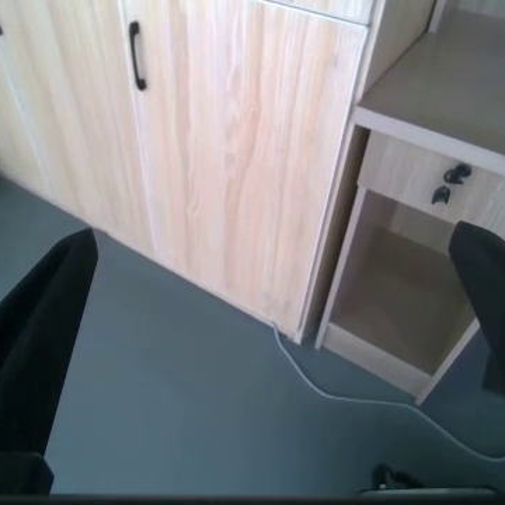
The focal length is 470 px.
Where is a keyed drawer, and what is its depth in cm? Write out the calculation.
Pixel: (458, 191)
Edges: (451, 221), (473, 167)
Size in pixels = √((473 − 451)² + (221 − 167)²) = 58 px
Actual size ≈ 8.7 cm
Depth = focal length × actual size ÷ size in pixels = 470 × 8.7 ÷ 58 = 70.5 cm
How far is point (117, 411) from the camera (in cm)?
101.8
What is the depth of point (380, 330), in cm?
103.7
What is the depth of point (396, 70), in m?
0.72
